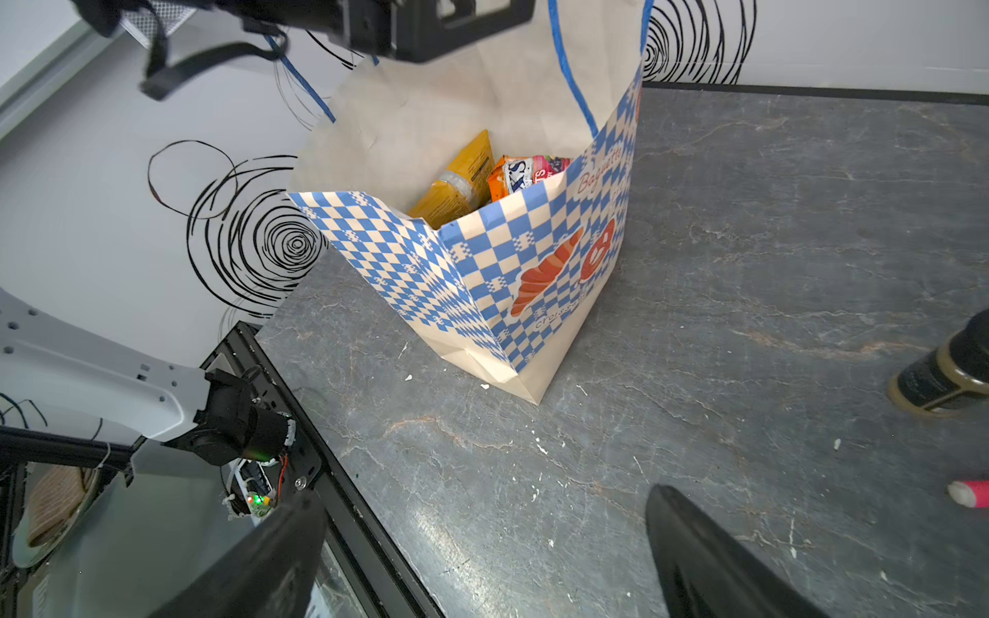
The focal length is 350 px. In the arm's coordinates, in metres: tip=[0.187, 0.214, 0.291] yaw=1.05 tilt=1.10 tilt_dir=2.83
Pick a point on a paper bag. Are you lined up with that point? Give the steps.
Paper bag: at (492, 284)
Going straight down, the gripper lands at: (596, 535)
Offset right in the image ≈ -0.017 m
Offset up in the image ≈ 0.118 m
Image right, in the arm's axes = (cos(yaw), sin(yaw)) = (cos(1.05), sin(1.05)) = (0.498, 0.867)
Image up, in the arm's axes = (-sin(yaw), cos(yaw)) = (-0.867, 0.498)
Move = offset right × image right + offset up × image up = -0.017 × (0.498, 0.867) + 0.118 × (-0.867, 0.498) = (-0.111, 0.044) m
New position = tip + move = (0.187, 0.214) + (-0.111, 0.044) = (0.076, 0.258) m
Distance to move = √((-0.111)² + 0.044²) = 0.119 m
Lined up (within 0.02 m)? 0.119 ≥ 0.02, so no
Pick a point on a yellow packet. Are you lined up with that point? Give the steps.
Yellow packet: at (458, 191)
Going straight down, the gripper lands at: (596, 535)
Offset right in the image ≈ -0.082 m
Offset up in the image ≈ 0.313 m
Image right, in the arm's axes = (cos(yaw), sin(yaw)) = (cos(1.05), sin(1.05)) = (0.498, 0.867)
Image up, in the arm's axes = (-sin(yaw), cos(yaw)) = (-0.867, 0.498)
Move = offset right × image right + offset up × image up = -0.082 × (0.498, 0.867) + 0.313 × (-0.867, 0.498) = (-0.312, 0.085) m
New position = tip + move = (0.187, 0.214) + (-0.312, 0.085) = (-0.125, 0.299) m
Distance to move = √((-0.312)² + 0.085²) = 0.323 m
Lined up (within 0.02 m)? 0.323 ≥ 0.02, so no
